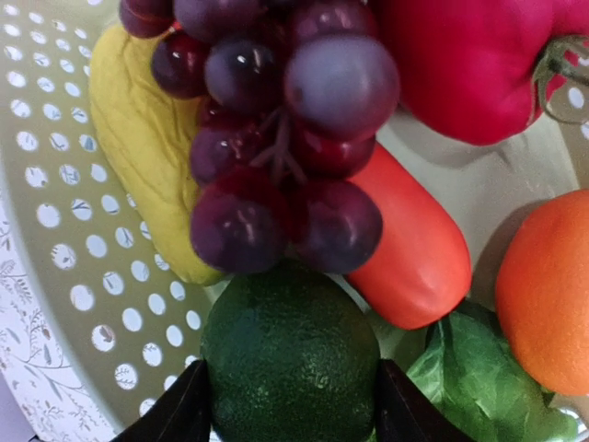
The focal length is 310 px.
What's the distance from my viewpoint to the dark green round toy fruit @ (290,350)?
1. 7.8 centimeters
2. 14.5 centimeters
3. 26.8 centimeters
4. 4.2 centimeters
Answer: 1. 7.8 centimeters
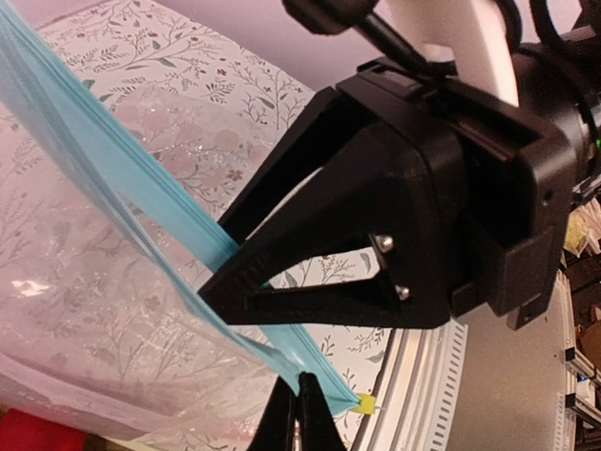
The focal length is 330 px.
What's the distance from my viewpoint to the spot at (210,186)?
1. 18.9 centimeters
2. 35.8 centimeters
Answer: 2. 35.8 centimeters
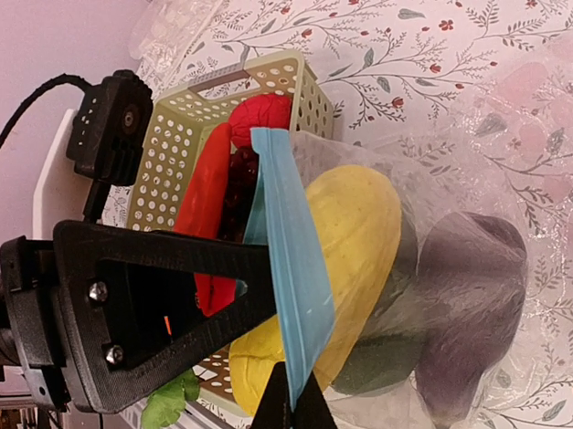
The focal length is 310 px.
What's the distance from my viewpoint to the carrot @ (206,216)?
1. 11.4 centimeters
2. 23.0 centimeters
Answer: 2. 23.0 centimeters
